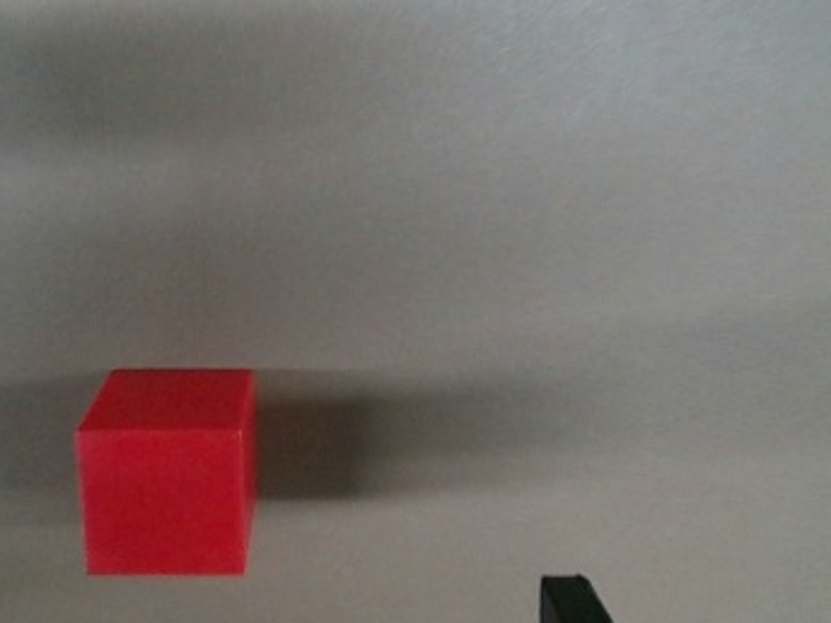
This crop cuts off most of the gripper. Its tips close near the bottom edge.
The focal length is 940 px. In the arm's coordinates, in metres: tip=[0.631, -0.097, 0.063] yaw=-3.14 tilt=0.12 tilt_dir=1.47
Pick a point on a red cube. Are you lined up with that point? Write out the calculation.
Red cube: at (167, 433)
Going straight down, the gripper lands at: (284, 428)
Gap right in the picture: about -0.023 m
Gap up in the picture: about 0.013 m
Picture right, in the arm's axes = (cos(yaw), sin(yaw)) = (cos(-3.14), sin(-3.14)) = (-1.000, -0.002)
Picture up, in the arm's axes = (-sin(yaw), cos(yaw)) = (0.002, -1.000)
Move = gap right * picture right + gap up * picture up = -0.023 * (-1.000, -0.002) + 0.013 * (0.002, -1.000) = (0.023, -0.013) m
New position = tip + move = (0.631, -0.097) + (0.023, -0.013) = (0.654, -0.110) m
Length of the move = sqrt(0.023^2 + (-0.013)^2) = 0.026 m
Lined up (within 0.02 m)? 0.026 >= 0.02, so no
